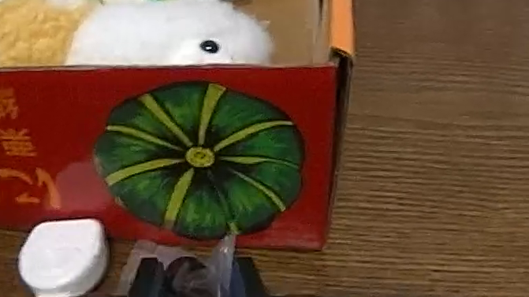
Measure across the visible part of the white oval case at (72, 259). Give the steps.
Actual span ≈ 3.0 cm
Edges: (16, 264), (110, 256)
Span in pixels = √((110 - 16)² + (264 - 256)²) = 94 px
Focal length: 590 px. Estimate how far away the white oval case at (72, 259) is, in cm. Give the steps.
Distance from the camera = focal length · actual span / span in pixels = 590 · 3.0 / 94 = 18.8 cm
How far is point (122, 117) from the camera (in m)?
0.156
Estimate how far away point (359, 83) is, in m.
0.256
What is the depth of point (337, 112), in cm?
14.8
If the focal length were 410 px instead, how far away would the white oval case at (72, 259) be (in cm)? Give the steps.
Distance from the camera = focal length · actual span / span in pixels = 410 · 3.0 / 94 = 13.1 cm
